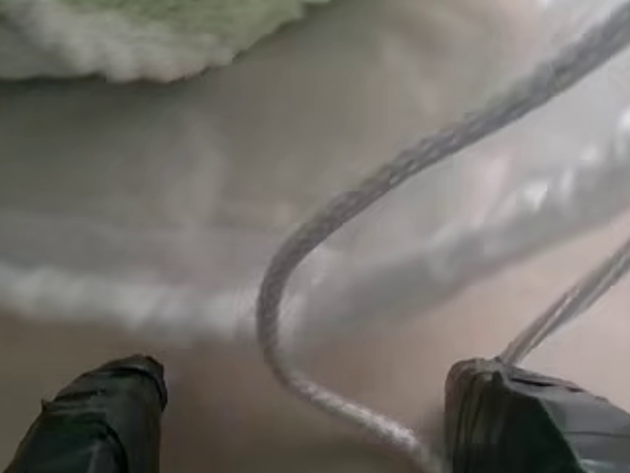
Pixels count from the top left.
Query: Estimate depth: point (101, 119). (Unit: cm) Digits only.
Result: 14.6
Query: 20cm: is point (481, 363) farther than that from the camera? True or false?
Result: false
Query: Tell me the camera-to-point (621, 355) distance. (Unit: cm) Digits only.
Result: 10.9
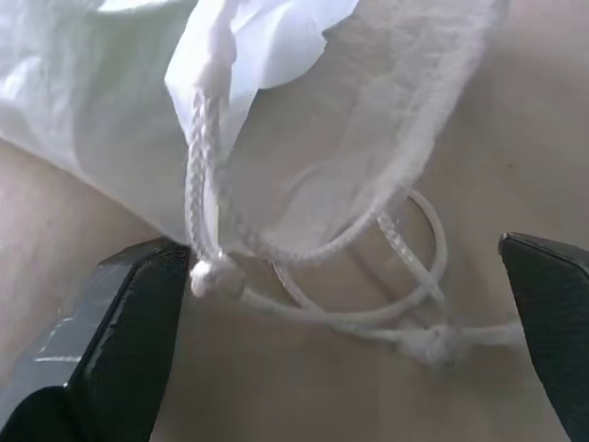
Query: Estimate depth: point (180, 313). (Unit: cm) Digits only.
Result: 9.0
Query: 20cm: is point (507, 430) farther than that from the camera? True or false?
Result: false
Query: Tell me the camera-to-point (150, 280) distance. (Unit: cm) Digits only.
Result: 7.7
